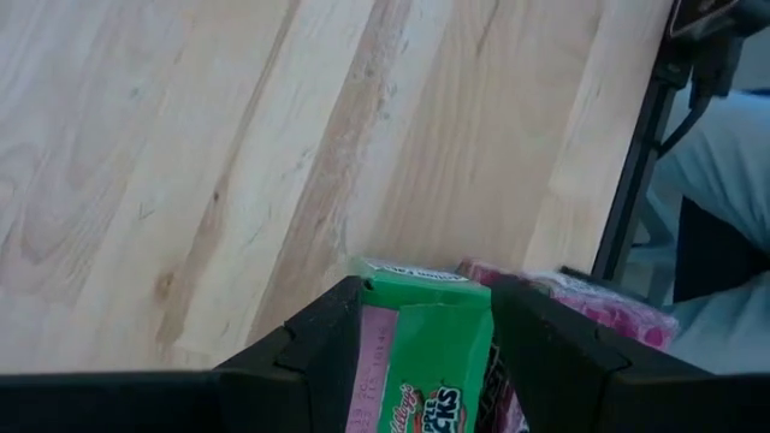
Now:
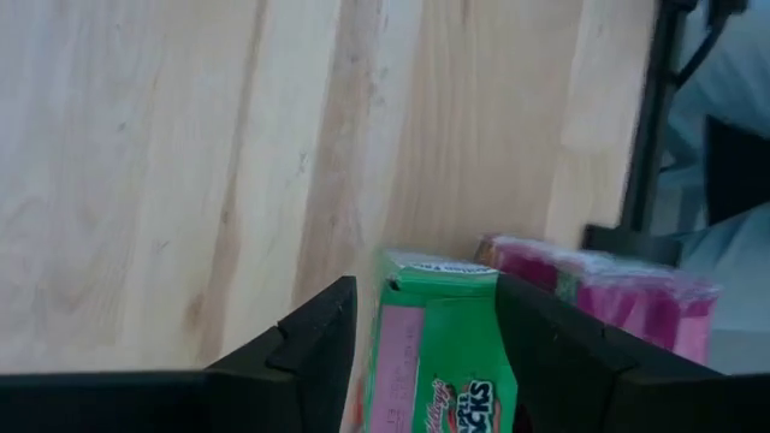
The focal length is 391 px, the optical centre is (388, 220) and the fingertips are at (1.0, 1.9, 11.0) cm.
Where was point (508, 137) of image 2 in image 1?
[501, 172]
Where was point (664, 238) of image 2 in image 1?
[634, 291]
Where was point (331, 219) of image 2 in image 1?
[318, 219]
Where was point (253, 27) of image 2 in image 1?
[281, 26]
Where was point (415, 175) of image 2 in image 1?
[408, 191]
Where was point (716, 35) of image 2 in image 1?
[697, 115]
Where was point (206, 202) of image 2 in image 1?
[199, 181]
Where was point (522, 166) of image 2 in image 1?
[510, 201]
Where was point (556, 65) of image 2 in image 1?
[555, 115]
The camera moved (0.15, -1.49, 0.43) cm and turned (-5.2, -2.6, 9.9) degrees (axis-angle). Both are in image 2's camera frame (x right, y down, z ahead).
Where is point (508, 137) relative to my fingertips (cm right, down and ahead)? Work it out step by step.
In image 1: (501, 172)
Lens distortion: small
Corrected for the turn = (501, 172) rotated by (5.2, 2.6, -9.9) degrees = (509, 114)
Shift in y = 114 - 137 = -23 px
Pixels from centre = 114 - 220 = -106 px
Depth = (focal length * move down - pixels from centre * move ahead) / shift = (391 * (-1.49) - (-106) * 0.43) / (-23) = (-582.59 - (-45.58)) / (-23) = -537.01 / (-23) = 23.3 cm
Right of the camera = (x - centre x) * depth / focal length = (508 - 388) * 23.3 / 391 = 7.2 cm
Down from the camera = (y - centre y) * depth / focal length = (137 - 220) * 23.3 / 391 = -4.9 cm
From the fingertips = (right, down, depth) - fingertips = (7.2, -4.9, 23.3) - (1.0, 1.9, 11.0) = (6.2, -6.8, 12.3) cm
Is that point where the fingertips would close? no
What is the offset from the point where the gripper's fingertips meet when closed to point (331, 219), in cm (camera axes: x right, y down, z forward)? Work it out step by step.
In image 1: (318, 219)
Lens distortion: small
Corrected for the turn = (318, 219) rotated by (5.2, 2.6, -9.9) degrees = (334, 194)
Shift in y = 194 - 219 = -25 px
Pixels from centre = 194 - 220 = -26 px
Depth = (focal length * move down - pixels from centre * move ahead) / shift = (391 * (-1.49) - (-26) * 0.43) / (-25) = (-582.59 - (-11.18)) / (-25) = -571.41 / (-25) = 22.9 cm
Right of the camera = (x - centre x) * depth / focal length = (331 - 388) * 22.9 / 391 = -3.3 cm
Down from the camera = (y - centre y) * depth / focal length = (219 - 220) * 22.9 / 391 = -0.1 cm
From the fingertips = (right, down, depth) - fingertips = (-3.3, -0.1, 22.9) - (1.0, 1.9, 11.0) = (-4.3, -2.0, 11.9) cm
Is that point where the fingertips would close? no
